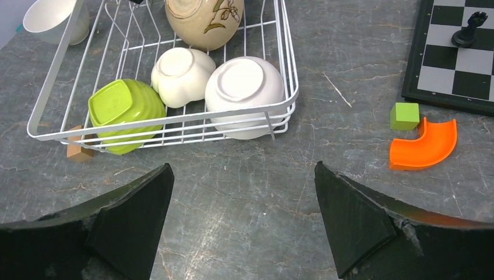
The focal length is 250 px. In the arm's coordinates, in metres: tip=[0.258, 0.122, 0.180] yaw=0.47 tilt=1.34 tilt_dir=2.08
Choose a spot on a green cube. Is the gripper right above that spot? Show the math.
Green cube: pixel (404, 115)
Spot straight below the gripper: (274, 216)
Error right in the picture ≈ 0.159 m
Error up in the picture ≈ 0.102 m
Picture right, in the arm's axes = (cos(yaw), sin(yaw)) = (cos(0.47), sin(0.47)) = (0.892, 0.453)
Picture up, in the arm's axes = (-sin(yaw), cos(yaw)) = (-0.453, 0.892)
Move = error right × picture right + error up × picture up = 0.159 × (0.892, 0.453) + 0.102 × (-0.453, 0.892) = (0.096, 0.163) m
Target = tip + move = (0.258, 0.122) + (0.096, 0.163) = (0.354, 0.285) m
Distance to move = √(0.096² + 0.163²) = 0.189 m
Lined up (within 0.02 m)? 0.189 ≥ 0.02, so no
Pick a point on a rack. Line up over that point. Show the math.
Rack: pixel (174, 119)
Spot straight below the gripper: (274, 216)
Error right in the picture ≈ -0.081 m
Error up in the picture ≈ 0.077 m
Picture right, in the arm's axes = (cos(yaw), sin(yaw)) = (cos(0.47), sin(0.47)) = (0.892, 0.453)
Picture up, in the arm's axes = (-sin(yaw), cos(yaw)) = (-0.453, 0.892)
Move = error right × picture right + error up × picture up = -0.081 × (0.892, 0.453) + 0.077 × (-0.453, 0.892) = (-0.107, 0.032) m
Target = tip + move = (0.258, 0.122) + (-0.107, 0.032) = (0.151, 0.154) m
Distance to move = √((-0.107)² + 0.032²) = 0.112 m
Lined up already (within 0.02 m)? 0.112 ≥ 0.02, so no
